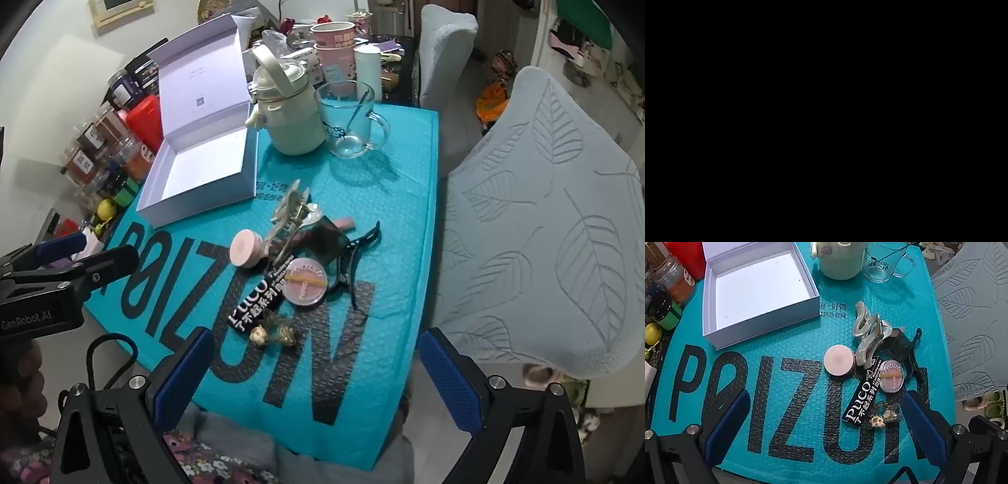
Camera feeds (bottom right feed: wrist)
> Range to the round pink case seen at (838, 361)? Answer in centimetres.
Its depth is about 29.1 cm.
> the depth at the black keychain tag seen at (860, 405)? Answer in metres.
Around 0.263 m.
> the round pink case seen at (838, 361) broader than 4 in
no
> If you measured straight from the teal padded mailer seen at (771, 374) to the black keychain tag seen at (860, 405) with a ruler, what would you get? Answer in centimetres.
My estimate is 15.8 cm.
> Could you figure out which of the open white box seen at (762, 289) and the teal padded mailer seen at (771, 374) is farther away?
I'd go with the open white box.
